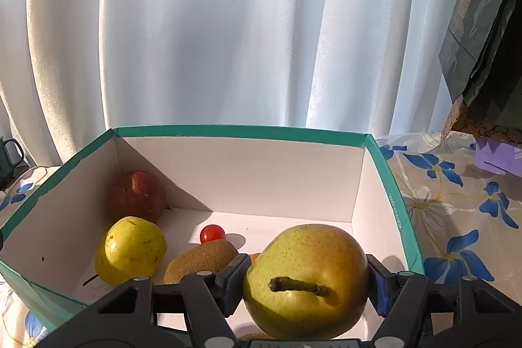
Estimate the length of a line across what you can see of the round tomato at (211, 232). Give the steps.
Real size ≈ 2.5 cm
Opposite edges: (199, 235), (224, 231)
Size in the image = √((224 - 199)² + (235 - 231)²) = 25 px
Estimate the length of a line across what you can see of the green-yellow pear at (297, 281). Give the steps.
Real size ≈ 4.9 cm
Opposite edges: (243, 281), (368, 281)
Size in the image = 368 - 243 = 125 px
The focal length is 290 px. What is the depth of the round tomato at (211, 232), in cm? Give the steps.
Depth = focal length · real size / size in the image = 290 · 2.5 / 25 = 29.0 cm
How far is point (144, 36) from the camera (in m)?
0.326
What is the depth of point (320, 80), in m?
0.439
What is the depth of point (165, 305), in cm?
8.0
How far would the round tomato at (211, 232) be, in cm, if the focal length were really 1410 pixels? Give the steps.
Depth = focal length · real size / size in the image = 1410 · 2.5 / 25 = 141.0 cm
